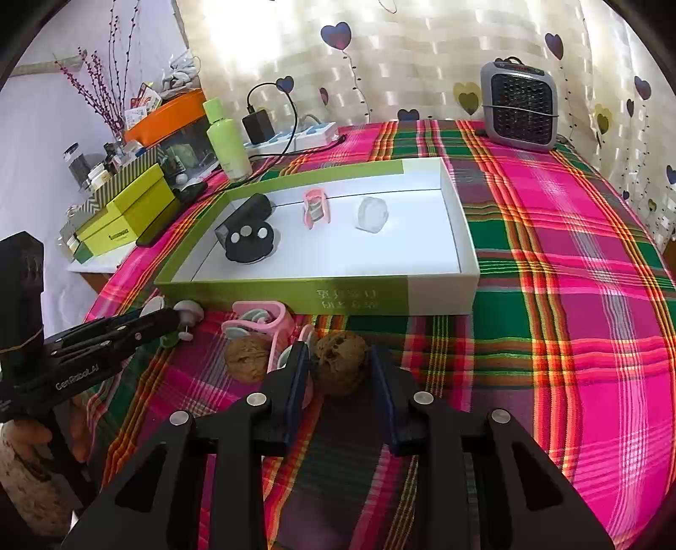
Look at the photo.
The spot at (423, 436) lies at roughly 7 centimetres from the camera.
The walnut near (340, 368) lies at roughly 11 centimetres from the camera.
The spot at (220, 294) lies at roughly 17 centimetres from the camera.
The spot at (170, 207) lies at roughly 39 centimetres from the camera.
